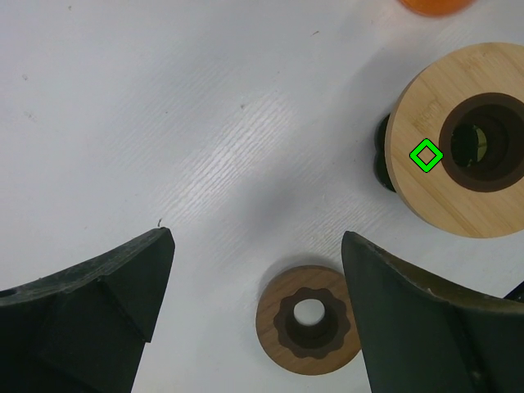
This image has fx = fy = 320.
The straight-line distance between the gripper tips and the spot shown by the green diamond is 12.3 cm.
